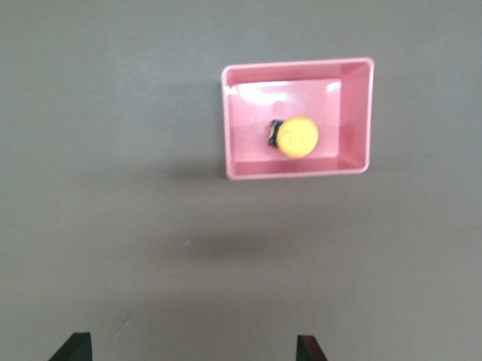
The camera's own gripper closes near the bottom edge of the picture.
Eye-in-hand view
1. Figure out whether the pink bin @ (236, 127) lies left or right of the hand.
Right
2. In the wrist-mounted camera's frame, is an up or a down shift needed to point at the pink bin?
Up
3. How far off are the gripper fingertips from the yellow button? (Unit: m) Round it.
0.24 metres
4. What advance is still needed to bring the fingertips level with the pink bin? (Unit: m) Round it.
0.26 metres
